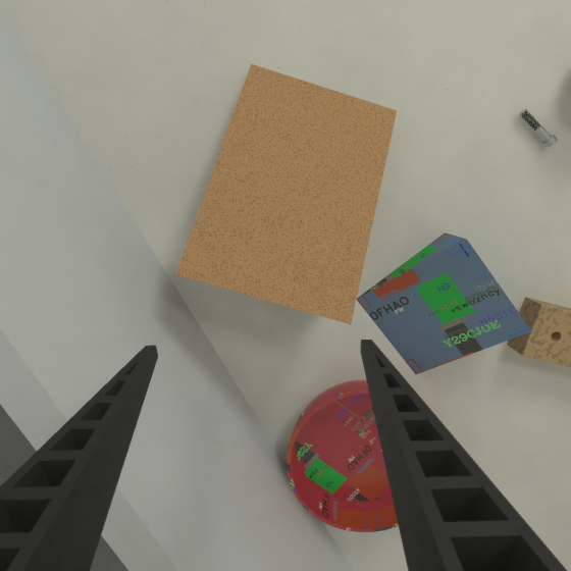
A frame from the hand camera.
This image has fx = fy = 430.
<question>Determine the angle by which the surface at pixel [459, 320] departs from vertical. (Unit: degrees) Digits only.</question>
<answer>64</answer>
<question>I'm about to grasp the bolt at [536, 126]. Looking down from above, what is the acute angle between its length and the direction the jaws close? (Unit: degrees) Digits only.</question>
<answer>44</answer>
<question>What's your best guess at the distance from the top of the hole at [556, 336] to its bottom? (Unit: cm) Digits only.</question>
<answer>1</answer>
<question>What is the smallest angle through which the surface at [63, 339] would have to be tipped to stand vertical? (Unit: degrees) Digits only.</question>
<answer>0</answer>
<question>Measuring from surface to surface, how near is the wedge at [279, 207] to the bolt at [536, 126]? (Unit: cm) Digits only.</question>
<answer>9</answer>
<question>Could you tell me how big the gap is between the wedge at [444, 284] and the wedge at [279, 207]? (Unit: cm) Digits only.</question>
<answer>2</answer>
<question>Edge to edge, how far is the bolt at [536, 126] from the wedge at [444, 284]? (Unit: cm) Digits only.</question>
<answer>10</answer>
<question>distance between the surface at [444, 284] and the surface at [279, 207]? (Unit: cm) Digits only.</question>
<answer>14</answer>
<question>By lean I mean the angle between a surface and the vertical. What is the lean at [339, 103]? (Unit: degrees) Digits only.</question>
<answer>60</answer>
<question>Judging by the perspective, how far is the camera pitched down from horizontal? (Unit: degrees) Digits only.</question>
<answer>77</answer>
